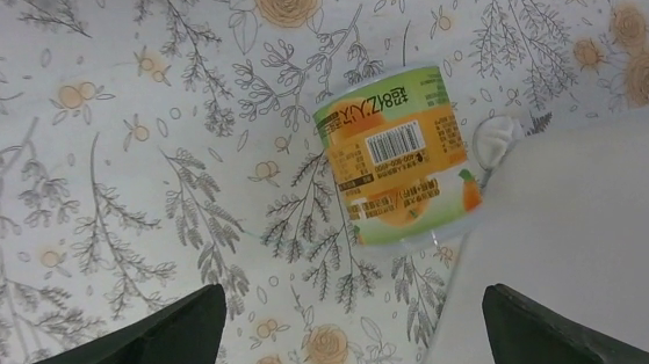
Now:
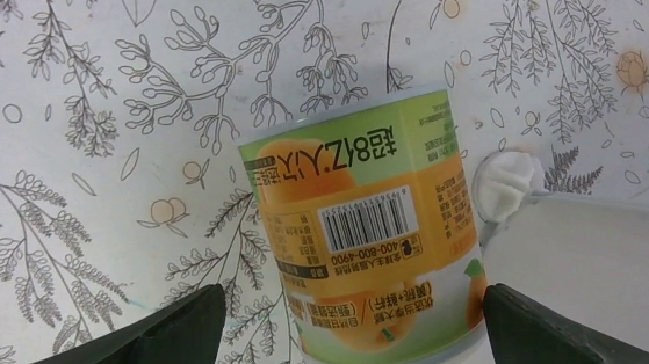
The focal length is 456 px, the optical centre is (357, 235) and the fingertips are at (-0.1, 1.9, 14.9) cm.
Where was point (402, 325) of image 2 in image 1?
[421, 206]
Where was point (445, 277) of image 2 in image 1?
[445, 176]
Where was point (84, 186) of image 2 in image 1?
[215, 156]
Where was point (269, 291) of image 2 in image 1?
[334, 223]
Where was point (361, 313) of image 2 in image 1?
[395, 201]
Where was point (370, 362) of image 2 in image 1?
[404, 233]
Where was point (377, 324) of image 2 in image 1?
[406, 207]
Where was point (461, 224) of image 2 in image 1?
[453, 145]
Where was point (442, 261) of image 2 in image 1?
[443, 166]
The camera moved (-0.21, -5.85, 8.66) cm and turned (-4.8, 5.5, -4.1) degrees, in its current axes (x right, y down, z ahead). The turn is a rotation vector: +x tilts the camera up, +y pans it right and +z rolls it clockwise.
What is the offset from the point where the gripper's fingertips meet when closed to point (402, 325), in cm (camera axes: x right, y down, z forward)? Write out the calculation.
Match in image 1: (421, 206)
Lens distortion: small
With the camera's turn undone = (421, 206) rotated by (4.8, -5.5, 4.1) degrees = (380, 171)
Shift in y = 171 - 325 = -154 px
Pixels from centre = 171 - 235 = -64 px
Depth = (focal length * move down - pixels from centre * move ahead) / shift = (456 * (-5.85) - (-64) * 8.66) / (-154) = (-2667.6 - (-554.24)) / (-154) = -2113.36 / (-154) = 13.7 cm
Right of the camera = (x - centre x) * depth / focal length = (402 - 357) * 13.7 / 456 = 1.4 cm
Down from the camera = (y - centre y) * depth / focal length = (325 - 235) * 13.7 / 456 = 2.7 cm
From the fingertips = (right, down, depth) - fingertips = (1.4, 2.7, 13.7) - (-0.1, 1.9, 14.9) = (1.5, 0.8, -1.2) cm
Between the fingers? yes
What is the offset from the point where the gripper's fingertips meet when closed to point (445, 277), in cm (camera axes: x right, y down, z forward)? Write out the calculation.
Match in image 1: (445, 176)
Lens distortion: small
With the camera's turn undone = (445, 176) rotated by (4.8, -5.5, 4.1) degrees = (407, 143)
Shift in y = 143 - 277 = -134 px
Pixels from centre = 143 - 235 = -92 px
Depth = (focal length * move down - pixels from centre * move ahead) / shift = (456 * (-5.85) - (-92) * 8.66) / (-134) = (-2667.6 - (-796.72)) / (-134) = -1870.88 / (-134) = 14.0 cm
Right of the camera = (x - centre x) * depth / focal length = (445 - 357) * 14.0 / 456 = 2.7 cm
Down from the camera = (y - centre y) * depth / focal length = (277 - 235) * 14.0 / 456 = 1.3 cm
From the fingertips = (right, down, depth) - fingertips = (2.7, 1.3, 14.0) - (-0.1, 1.9, 14.9) = (2.8, -0.6, -0.9) cm
Between the fingers? maybe
